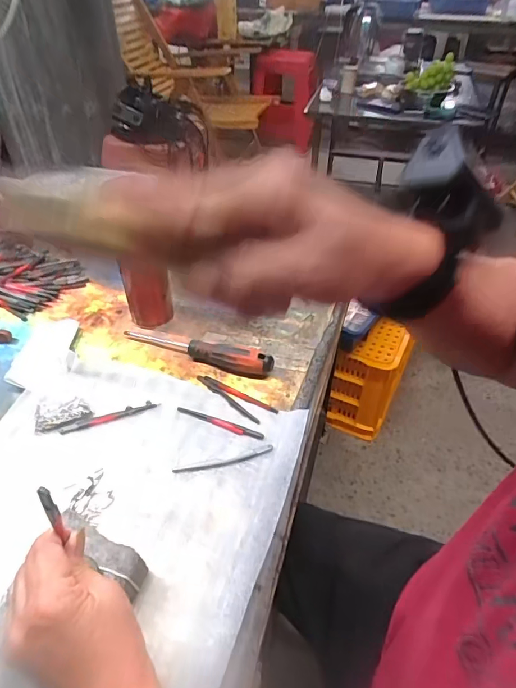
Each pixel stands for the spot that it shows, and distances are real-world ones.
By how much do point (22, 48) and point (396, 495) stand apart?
5.124 ft

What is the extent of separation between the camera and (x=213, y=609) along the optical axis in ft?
1.124

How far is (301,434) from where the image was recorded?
464mm

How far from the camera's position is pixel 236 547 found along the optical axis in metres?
0.379

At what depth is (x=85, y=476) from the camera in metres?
0.439

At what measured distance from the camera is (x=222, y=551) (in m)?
0.379

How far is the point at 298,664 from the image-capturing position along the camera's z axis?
39.0cm

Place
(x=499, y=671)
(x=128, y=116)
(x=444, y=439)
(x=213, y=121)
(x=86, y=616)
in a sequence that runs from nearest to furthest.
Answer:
(x=499, y=671) → (x=86, y=616) → (x=444, y=439) → (x=128, y=116) → (x=213, y=121)

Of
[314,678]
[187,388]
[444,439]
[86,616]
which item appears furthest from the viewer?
[444,439]

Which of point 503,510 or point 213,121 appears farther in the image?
point 213,121

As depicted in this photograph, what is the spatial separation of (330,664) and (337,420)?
76.0 centimetres

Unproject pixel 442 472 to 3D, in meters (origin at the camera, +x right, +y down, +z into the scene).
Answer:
(0.455, 0.317, 1.085)

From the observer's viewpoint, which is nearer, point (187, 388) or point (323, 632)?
point (323, 632)

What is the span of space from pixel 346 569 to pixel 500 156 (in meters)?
2.694

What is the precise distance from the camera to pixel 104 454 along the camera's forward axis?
457mm

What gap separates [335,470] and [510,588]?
861 mm

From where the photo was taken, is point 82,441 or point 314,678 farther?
point 82,441

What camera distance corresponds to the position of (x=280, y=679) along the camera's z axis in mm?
380

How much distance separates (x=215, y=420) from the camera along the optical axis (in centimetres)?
49.0

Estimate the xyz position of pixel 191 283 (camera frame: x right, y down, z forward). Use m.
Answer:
(-0.027, -0.024, 0.183)

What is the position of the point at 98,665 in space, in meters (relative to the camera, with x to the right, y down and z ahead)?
(-0.086, 0.174, 0.234)

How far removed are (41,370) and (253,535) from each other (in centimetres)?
32.2

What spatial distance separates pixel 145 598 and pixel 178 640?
0.044 meters
